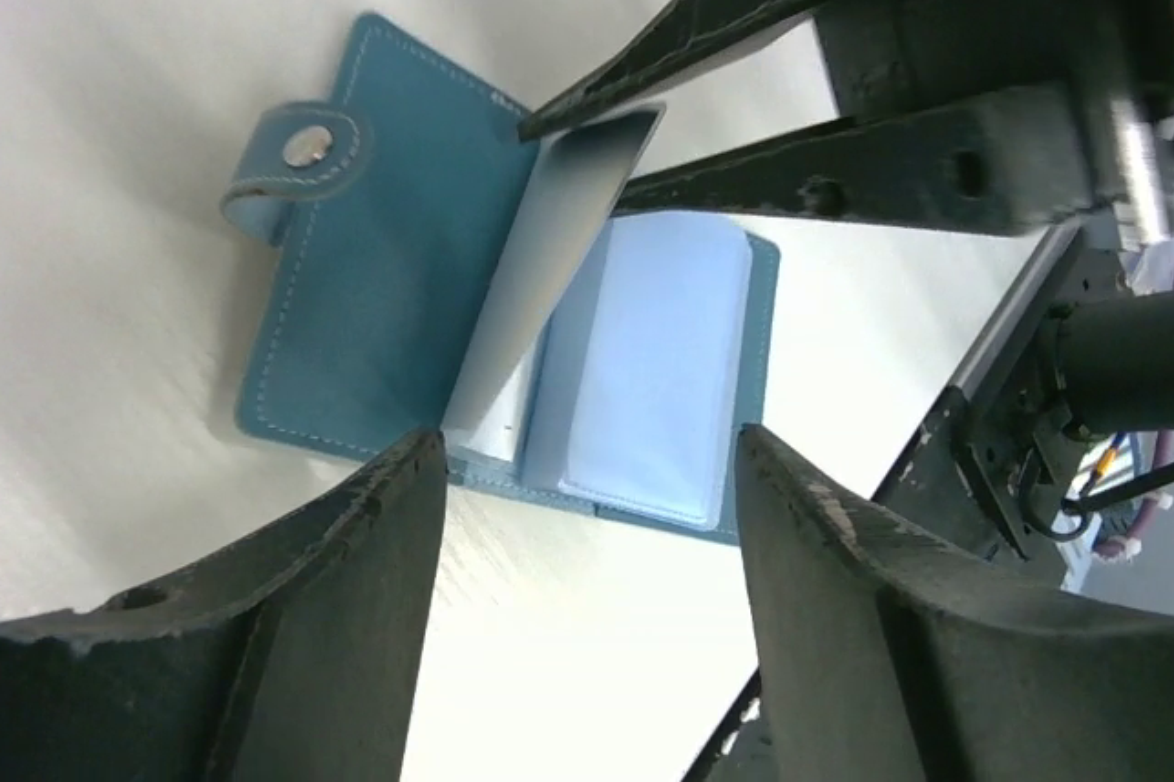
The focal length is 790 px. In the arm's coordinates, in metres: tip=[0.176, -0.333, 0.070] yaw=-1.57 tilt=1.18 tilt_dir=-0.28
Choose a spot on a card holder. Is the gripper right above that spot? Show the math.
Card holder: at (356, 351)
Spot straight below the gripper: (464, 461)
Error right in the image ≈ -0.030 m
Error up in the image ≈ 0.023 m
Image right, in the arm's axes = (cos(yaw), sin(yaw)) = (cos(-1.57), sin(-1.57)) = (0.001, -1.000)
Image up, in the arm's axes = (-sin(yaw), cos(yaw)) = (1.000, 0.001)
Move = error right * image right + error up * image up = -0.030 * (0.001, -1.000) + 0.023 * (1.000, 0.001) = (0.023, 0.030) m
New position = tip + move = (0.176, -0.333) + (0.023, 0.030) = (0.199, -0.303) m
Distance to move = sqrt(0.023^2 + 0.030^2) = 0.038 m
Lined up (within 0.02 m)? 0.038 >= 0.02, so no
